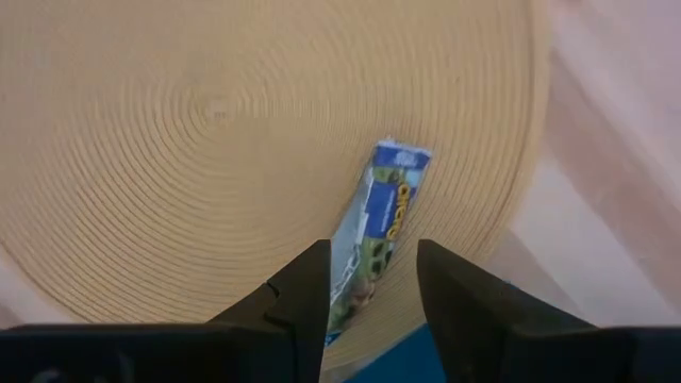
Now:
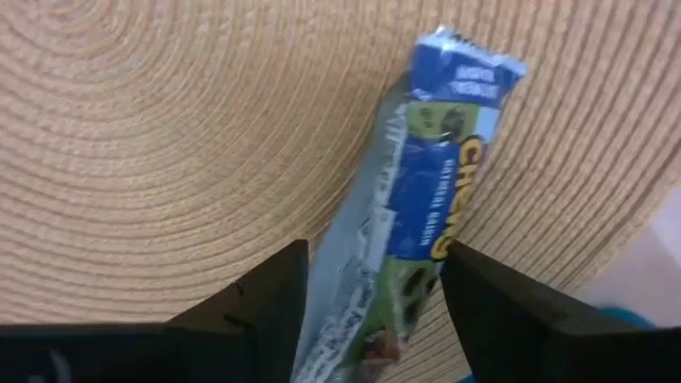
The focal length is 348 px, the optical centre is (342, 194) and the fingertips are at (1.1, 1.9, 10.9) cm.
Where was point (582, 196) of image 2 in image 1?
[465, 213]
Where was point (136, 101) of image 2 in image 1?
[244, 163]
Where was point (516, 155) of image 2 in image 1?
[428, 191]
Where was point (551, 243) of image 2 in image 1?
[455, 239]
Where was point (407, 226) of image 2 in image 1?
[374, 222]
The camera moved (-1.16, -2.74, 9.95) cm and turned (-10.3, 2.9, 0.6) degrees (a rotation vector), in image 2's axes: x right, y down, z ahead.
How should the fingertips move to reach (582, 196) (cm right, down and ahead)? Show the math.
Match in image 1: (465, 213)
Lens distortion: small
With the camera's turn undone = (465, 213) rotated by (10.3, -2.9, -0.6) degrees = (446, 149)
Shift in x = 446 - 582 = -136 px
Pixels from centre = 446 - 342 = 104 px
Depth = (focal length × move right - pixels from centre × move ahead) / shift = (348 × (-1.16) - 104 × 9.95) / (-136) = (-403.68 - 1034.8) / (-136) = -1438.48 / (-136) = 10.6 cm
Right of the camera = (x - centre x) × depth / focal length = (582 - 342) × 10.6 / 348 = 7.3 cm
Down from the camera = (y - centre y) × depth / focal length = (196 - 194) × 10.6 / 348 = 0.1 cm
From the fingertips = (right, down, depth) - fingertips = (7.3, 0.1, 10.6) - (1.1, 1.9, 10.9) = (6.2, -1.8, -0.3) cm
If I closed now, would that point be between the fingertips? no
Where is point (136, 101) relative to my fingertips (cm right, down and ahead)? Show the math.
Match in image 1: (244, 163)
Lens distortion: small
With the camera's turn undone = (244, 163) rotated by (10.3, -2.9, -0.6) degrees = (220, 98)
Shift in x = 220 - 136 = 84 px
Pixels from centre = 220 - 342 = -122 px
Depth = (focal length × move right - pixels from centre × move ahead) / shift = (348 × (-1.16) - (-122) × 9.95) / 84 = (-403.68 - (-1213.9)) / 84 = 810.22 / 84 = 9.6 cm
Right of the camera = (x - centre x) × depth / focal length = (136 - 342) × 9.6 / 348 = -5.7 cm
Down from the camera = (y - centre y) × depth / focal length = (101 - 194) × 9.6 / 348 = -2.6 cm
From the fingertips = (right, down, depth) - fingertips = (-5.7, -2.6, 9.6) - (1.1, 1.9, 10.9) = (-6.8, -4.5, -1.3) cm
If I closed now, would that point be between the fingertips? no
